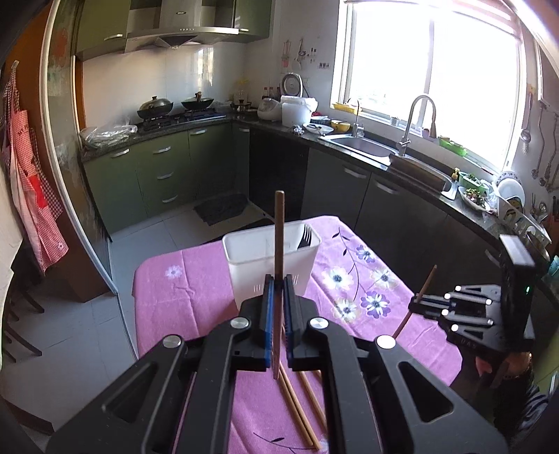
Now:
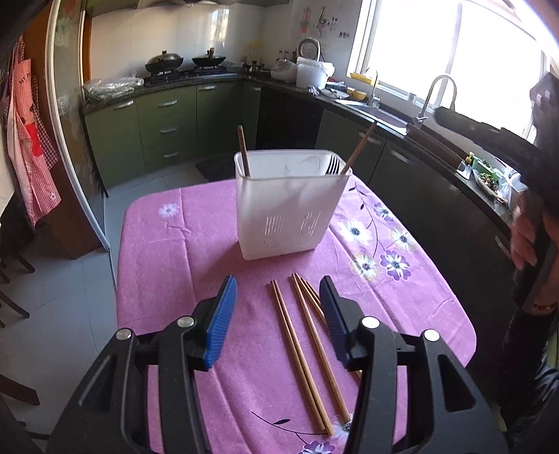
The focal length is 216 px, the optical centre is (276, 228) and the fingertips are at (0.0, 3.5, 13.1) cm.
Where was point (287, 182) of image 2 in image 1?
[266, 261]
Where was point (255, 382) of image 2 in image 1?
[254, 410]
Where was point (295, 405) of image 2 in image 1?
[288, 427]
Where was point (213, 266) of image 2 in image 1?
[215, 321]
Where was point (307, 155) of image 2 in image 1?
[283, 229]
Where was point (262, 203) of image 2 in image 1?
[247, 277]
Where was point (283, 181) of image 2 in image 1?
[262, 260]
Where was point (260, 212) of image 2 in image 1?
[247, 283]
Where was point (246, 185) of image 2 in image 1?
[234, 268]
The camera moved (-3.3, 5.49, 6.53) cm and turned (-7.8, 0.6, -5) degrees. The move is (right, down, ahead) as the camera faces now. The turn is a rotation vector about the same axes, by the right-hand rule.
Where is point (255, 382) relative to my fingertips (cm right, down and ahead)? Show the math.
Match in image 1: (254, 410)
Lens distortion: too large to triangulate
Depth by eye ≈ 21.3 cm
Right of the camera ≈ -2.7 cm
Down from the camera ≈ 18.8 cm
Offset = (right, down, depth) − fingertips = (-2.7, 18.8, 21.3) − (0.0, 3.5, 13.1) = (-2.7, 15.3, 8.2) cm
If I closed now, would that point be between the fingertips? no
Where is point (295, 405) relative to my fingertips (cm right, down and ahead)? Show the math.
Match in image 1: (288, 427)
Lens distortion: too large to triangulate
Depth by eye ≈ 19.6 cm
Right of the camera ≈ 2.3 cm
Down from the camera ≈ 21.6 cm
Offset = (right, down, depth) − fingertips = (2.3, 21.6, 19.6) − (0.0, 3.5, 13.1) = (2.3, 18.1, 6.5) cm
If I closed now, would that point be between the fingertips? no
